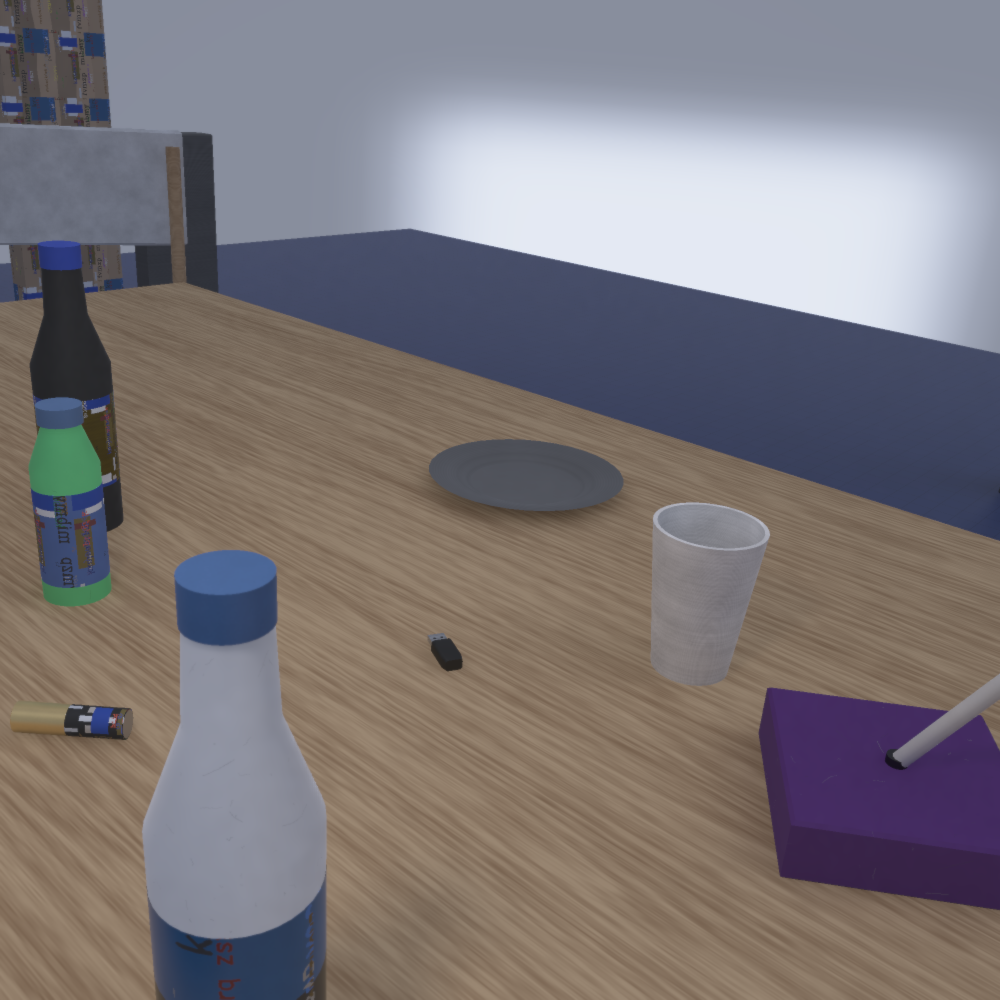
Which one's nearer, the plate at (x=526, y=475) or the battery at (x=71, y=720)? The battery
Which is farther out, the bottle at (x=68, y=507) or the surface at (x=178, y=860)? The bottle at (x=68, y=507)
Of the two, the surface at (x=868, y=742) and the surface at (x=108, y=421), which one is farther back? The surface at (x=108, y=421)
